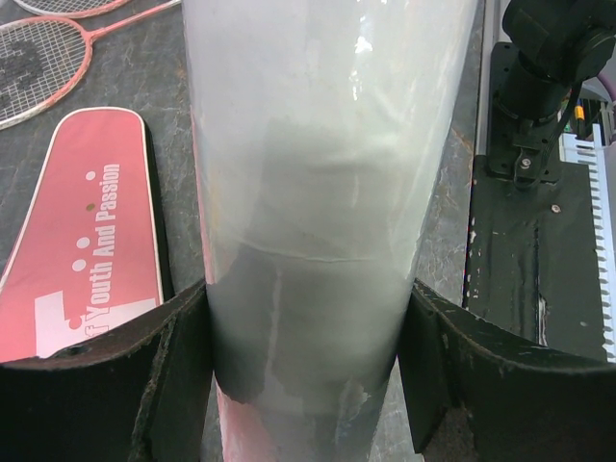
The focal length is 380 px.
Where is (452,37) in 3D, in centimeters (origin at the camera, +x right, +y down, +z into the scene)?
(2.6, -3.7, 7.1)

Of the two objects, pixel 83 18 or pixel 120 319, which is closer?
pixel 120 319

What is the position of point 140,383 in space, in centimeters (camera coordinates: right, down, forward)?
(-3.4, 3.0, 7.4)

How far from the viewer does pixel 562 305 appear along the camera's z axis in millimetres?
325

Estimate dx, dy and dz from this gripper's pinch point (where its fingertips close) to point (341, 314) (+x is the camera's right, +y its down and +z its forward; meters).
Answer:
(0.008, 0.001, -0.059)

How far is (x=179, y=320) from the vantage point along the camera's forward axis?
3.82 inches

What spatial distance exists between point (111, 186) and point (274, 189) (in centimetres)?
36.7

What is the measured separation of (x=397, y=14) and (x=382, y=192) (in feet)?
0.104

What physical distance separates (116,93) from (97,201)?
179 mm

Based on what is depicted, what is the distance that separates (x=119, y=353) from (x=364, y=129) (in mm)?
63

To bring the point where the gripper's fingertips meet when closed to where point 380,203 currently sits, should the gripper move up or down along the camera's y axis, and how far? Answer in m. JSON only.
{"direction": "up", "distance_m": 0.025}

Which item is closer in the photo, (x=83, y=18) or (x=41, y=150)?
(x=41, y=150)

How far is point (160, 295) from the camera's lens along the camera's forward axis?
0.334 m

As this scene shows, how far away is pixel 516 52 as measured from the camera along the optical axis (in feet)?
1.432

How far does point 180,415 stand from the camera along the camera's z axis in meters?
0.096

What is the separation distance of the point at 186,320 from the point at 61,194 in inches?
14.19

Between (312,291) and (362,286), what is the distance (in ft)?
0.038

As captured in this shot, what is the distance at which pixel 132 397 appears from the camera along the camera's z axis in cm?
7.1

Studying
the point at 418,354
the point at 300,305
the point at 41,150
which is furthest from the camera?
the point at 41,150

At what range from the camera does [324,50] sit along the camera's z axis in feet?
0.209

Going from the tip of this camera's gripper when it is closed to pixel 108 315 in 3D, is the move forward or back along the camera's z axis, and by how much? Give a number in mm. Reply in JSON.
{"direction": "forward", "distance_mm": 173}

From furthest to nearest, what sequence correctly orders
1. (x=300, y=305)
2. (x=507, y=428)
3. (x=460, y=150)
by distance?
(x=460, y=150), (x=300, y=305), (x=507, y=428)

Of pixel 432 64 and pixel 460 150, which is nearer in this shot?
pixel 432 64

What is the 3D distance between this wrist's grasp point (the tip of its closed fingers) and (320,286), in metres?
0.064

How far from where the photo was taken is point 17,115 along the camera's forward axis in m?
0.448

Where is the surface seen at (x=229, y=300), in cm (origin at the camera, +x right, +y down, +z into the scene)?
(-2.1, 1.7, 9.6)

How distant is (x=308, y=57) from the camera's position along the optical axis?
6.4 cm
